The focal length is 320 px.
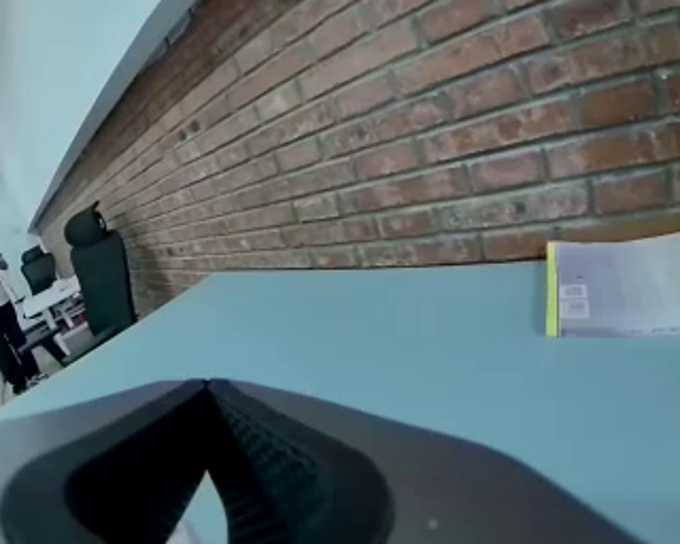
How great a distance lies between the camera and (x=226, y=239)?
35.29 inches

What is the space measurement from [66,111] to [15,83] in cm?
92.5

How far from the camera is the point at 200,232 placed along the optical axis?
94.9 centimetres

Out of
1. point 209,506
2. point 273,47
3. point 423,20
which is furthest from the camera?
point 273,47

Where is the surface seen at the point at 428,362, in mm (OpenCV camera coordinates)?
(112, 111, 420)

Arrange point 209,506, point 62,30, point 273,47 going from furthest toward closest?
point 62,30 > point 273,47 > point 209,506

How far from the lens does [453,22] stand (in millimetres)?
404

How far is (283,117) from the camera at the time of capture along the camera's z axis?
2.000 feet

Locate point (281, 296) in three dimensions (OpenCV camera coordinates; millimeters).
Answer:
(-125, 55, 710)

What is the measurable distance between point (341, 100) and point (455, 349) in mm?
435

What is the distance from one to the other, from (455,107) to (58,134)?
146.4cm

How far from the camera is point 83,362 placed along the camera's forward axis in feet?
2.066

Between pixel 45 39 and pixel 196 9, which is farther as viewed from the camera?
pixel 45 39

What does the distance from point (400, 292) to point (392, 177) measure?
0.199 m

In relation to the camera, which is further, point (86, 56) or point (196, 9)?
point (86, 56)

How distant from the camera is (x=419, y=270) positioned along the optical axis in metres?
0.629

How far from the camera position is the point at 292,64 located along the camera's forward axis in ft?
1.766

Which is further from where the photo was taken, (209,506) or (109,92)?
(109,92)

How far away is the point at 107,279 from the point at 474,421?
136.6cm

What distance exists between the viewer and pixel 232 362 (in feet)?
1.729

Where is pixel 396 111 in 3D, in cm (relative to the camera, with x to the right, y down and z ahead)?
(10.5, -25.8, 51.4)

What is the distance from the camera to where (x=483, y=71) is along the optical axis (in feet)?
1.401

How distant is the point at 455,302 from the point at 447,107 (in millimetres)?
291
